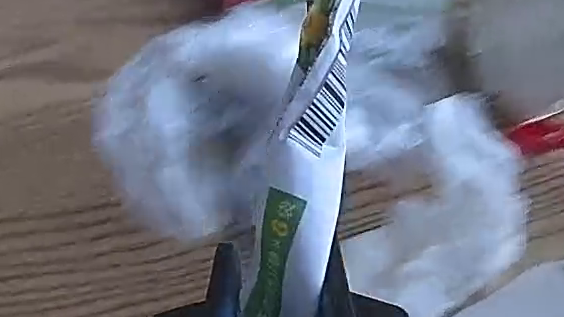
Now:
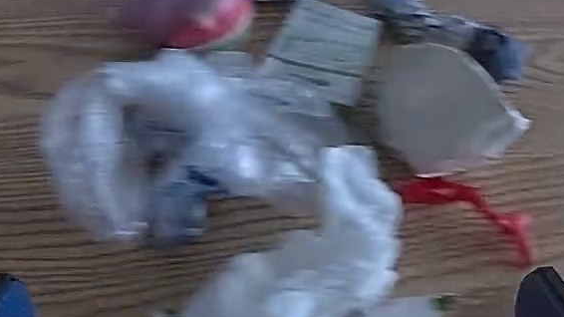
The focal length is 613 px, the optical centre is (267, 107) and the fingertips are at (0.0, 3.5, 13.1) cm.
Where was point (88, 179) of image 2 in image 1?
[158, 169]
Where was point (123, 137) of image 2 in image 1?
[195, 114]
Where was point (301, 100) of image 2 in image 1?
[395, 49]
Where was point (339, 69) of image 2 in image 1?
[423, 10]
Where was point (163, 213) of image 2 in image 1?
[249, 199]
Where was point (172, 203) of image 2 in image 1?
[259, 187]
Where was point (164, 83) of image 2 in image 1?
[240, 46]
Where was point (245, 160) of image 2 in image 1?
[354, 126]
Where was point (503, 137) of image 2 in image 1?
out of view
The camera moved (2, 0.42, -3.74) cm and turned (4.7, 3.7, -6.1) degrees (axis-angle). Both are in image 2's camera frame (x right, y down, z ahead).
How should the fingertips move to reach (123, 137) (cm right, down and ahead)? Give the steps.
Match in image 1: (195, 114)
Lens distortion: too large to triangulate
Estimated depth ≈ 22.4 cm
Right of the camera = (x - centre x) × depth / focal length = (123 - 267) × 22.4 / 613 = -5.3 cm
Down from the camera = (y - centre y) × depth / focal length = (137 - 107) × 22.4 / 613 = 1.1 cm
From the fingertips = (right, down, depth) - fingertips = (-5.3, 1.1, 22.4) - (0.0, 3.5, 13.1) = (-5.3, -2.4, 9.3) cm
Between the fingers? no
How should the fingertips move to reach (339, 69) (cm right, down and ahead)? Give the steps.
Match in image 1: (423, 10)
Lens distortion: too large to triangulate
Estimated depth ≈ 34.5 cm
Right of the camera = (x - centre x) × depth / focal length = (339 - 267) × 34.5 / 613 = 4.1 cm
Down from the camera = (y - centre y) × depth / focal length = (69 - 107) × 34.5 / 613 = -2.1 cm
From the fingertips = (right, down, depth) - fingertips = (4.1, -2.1, 34.5) - (0.0, 3.5, 13.1) = (4.1, -5.6, 21.4) cm
Between the fingers? no
